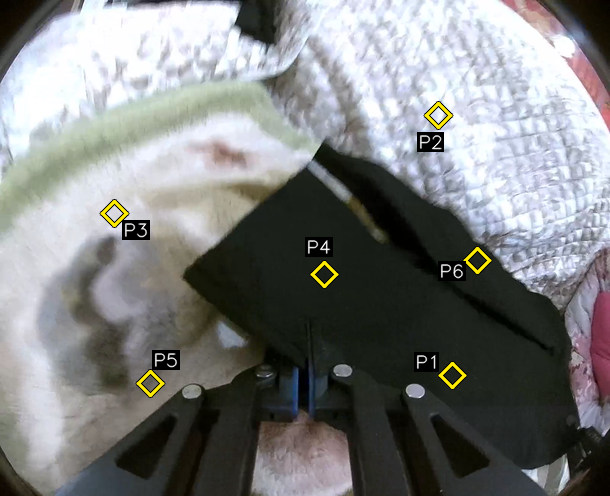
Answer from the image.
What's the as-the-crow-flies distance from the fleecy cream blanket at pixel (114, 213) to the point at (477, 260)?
35.7 cm
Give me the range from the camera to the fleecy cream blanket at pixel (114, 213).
11.1 cm
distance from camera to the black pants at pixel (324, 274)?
14.2 cm
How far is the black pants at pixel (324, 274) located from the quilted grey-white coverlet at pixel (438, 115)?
32.6 cm
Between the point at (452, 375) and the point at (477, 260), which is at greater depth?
the point at (477, 260)
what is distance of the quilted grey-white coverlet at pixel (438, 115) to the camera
26.1 cm
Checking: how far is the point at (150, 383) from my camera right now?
7.0 cm
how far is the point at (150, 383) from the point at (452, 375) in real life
18.4 cm
